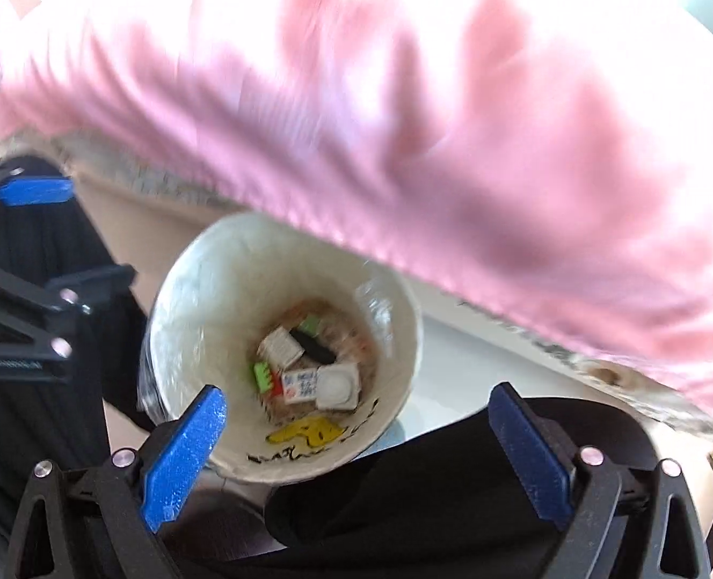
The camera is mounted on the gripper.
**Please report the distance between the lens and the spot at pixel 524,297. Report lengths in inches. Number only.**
6.5

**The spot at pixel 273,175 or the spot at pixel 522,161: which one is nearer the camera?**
spot at pixel 522,161

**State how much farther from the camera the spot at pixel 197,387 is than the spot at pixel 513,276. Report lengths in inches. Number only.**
4.6

